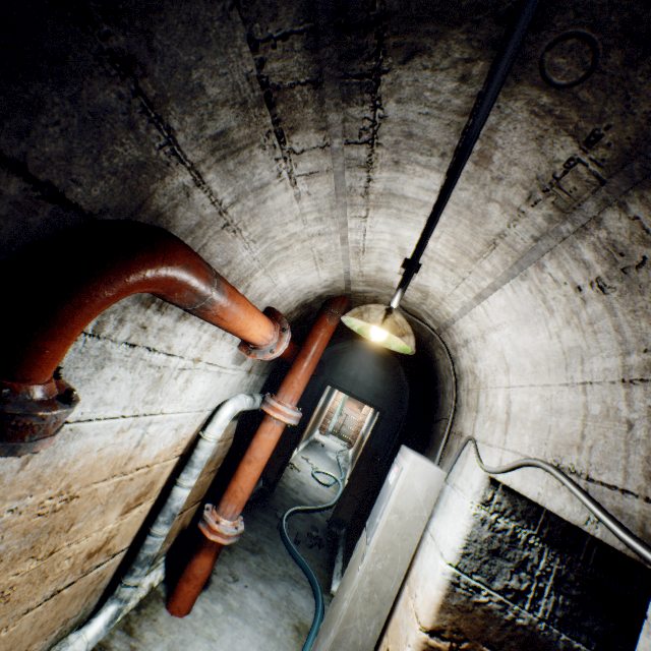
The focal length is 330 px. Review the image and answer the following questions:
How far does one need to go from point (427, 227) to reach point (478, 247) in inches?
22.0

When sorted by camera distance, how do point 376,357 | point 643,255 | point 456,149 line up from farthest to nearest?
point 376,357 > point 456,149 > point 643,255

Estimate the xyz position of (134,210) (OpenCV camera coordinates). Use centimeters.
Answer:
(-60, -36, 102)

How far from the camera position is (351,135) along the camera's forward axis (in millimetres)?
1183

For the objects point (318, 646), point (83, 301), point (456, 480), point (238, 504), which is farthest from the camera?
point (238, 504)

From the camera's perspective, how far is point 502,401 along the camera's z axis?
180cm

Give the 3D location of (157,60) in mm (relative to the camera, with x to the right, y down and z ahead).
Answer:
(-404, -636, 781)

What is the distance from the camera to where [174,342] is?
159 cm

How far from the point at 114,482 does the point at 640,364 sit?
221 centimetres

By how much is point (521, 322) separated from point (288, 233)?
1.24 m

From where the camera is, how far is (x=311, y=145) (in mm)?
1209

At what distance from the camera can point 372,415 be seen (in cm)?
1180

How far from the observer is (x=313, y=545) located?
462cm

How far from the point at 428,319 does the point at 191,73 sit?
2.34 meters

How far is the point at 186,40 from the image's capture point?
0.77 m

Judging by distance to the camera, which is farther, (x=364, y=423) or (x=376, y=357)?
(x=364, y=423)

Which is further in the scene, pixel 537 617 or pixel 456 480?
pixel 456 480

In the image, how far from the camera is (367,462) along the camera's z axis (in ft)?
18.8

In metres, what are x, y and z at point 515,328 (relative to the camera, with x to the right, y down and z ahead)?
(0.94, 0.01, 1.61)

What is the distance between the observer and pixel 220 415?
2.27m

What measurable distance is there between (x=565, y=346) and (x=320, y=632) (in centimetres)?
262

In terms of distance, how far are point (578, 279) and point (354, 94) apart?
966 mm

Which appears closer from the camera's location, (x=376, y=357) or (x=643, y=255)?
(x=643, y=255)
